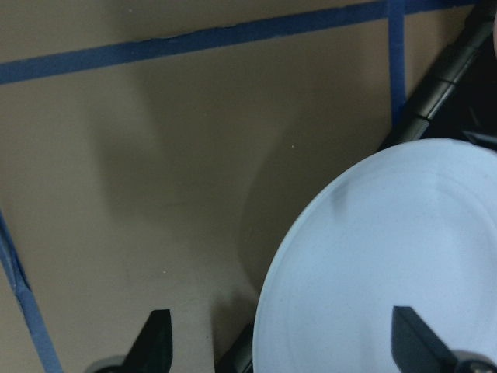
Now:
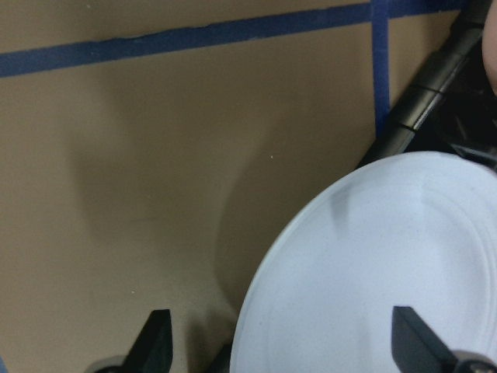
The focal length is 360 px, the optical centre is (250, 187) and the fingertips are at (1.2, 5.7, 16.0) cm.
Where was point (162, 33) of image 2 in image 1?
[194, 33]
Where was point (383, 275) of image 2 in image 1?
[399, 259]
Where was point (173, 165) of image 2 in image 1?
[201, 154]
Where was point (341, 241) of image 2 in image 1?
[354, 228]
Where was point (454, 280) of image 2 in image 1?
[470, 265]
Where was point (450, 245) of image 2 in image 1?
[465, 231]
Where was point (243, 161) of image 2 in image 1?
[266, 150]
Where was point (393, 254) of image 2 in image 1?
[408, 238]
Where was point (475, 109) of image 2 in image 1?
[488, 99]
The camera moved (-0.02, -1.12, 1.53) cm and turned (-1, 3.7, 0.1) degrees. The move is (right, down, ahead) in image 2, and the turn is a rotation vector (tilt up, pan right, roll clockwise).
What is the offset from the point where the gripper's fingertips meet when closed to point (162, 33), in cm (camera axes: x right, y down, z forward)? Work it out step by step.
Match in image 1: (194, 33)
Lens distortion: small
Without the rotation = (194, 33) rotated by (1, -3.7, -0.1) degrees = (169, 24)
Parallax in y = 24 - 33 = -9 px, too small to triangulate
Estimated depth: about 17.2 cm
Right of the camera = (x - centre x) * depth / focal length = (162 - 250) * 17.2 / 360 = -4.2 cm
Down from the camera = (y - centre y) * depth / focal length = (33 - 187) * 17.2 / 360 = -7.4 cm
From the fingertips = (right, down, depth) - fingertips = (-4.2, -7.4, 17.2) - (1.2, 5.7, 16.0) = (-5.4, -13.1, 1.2) cm
Would the fingertips close on that exact spot? no
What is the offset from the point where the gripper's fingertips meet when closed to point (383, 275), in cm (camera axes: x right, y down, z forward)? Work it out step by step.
Match in image 1: (399, 259)
Lens distortion: small
Without the rotation = (399, 259) rotated by (1, -3.7, -0.1) degrees = (372, 251)
Parallax in y = 251 - 275 = -24 px
Pixels from centre = 251 - 187 = 64 px
Depth = (focal length * move down - pixels from centre * move ahead) / parallax = (360 * (-1.12) - 64 * 1.53) / (-24) = (-403.2 - 97.92) / (-24) = -501.12 / (-24) = 20.9 cm
Right of the camera = (x - centre x) * depth / focal length = (383 - 250) * 20.9 / 360 = 7.7 cm
Down from the camera = (y - centre y) * depth / focal length = (275 - 187) * 20.9 / 360 = 5.1 cm
From the fingertips = (right, down, depth) - fingertips = (7.7, 5.1, 20.9) - (1.2, 5.7, 16.0) = (6.5, -0.6, 4.9) cm
Would the fingertips close on that exact spot? no
